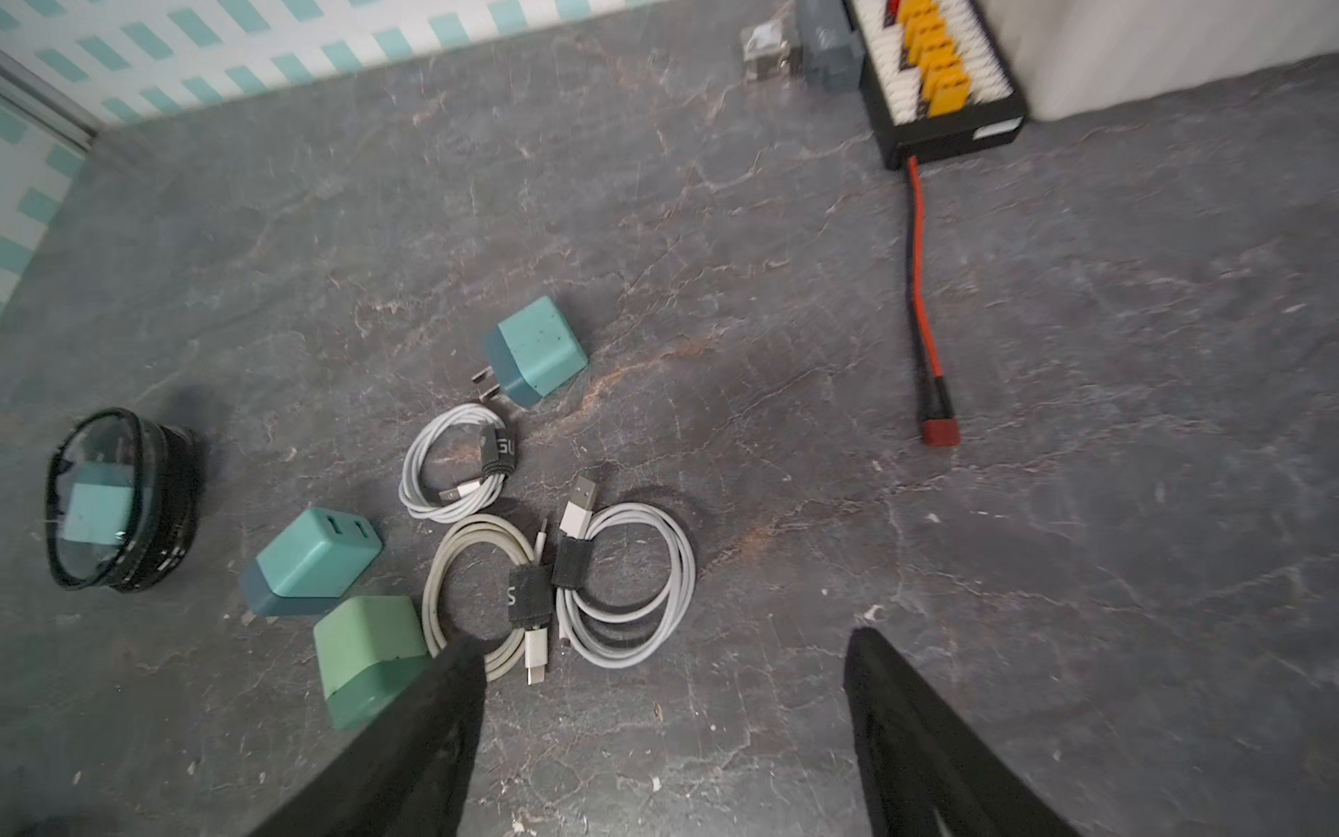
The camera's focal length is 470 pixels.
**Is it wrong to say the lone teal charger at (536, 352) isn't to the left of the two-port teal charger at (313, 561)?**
No

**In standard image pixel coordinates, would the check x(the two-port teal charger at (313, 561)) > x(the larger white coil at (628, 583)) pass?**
No

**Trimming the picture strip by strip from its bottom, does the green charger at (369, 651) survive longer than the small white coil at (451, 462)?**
No

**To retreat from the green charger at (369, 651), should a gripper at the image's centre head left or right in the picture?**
Right

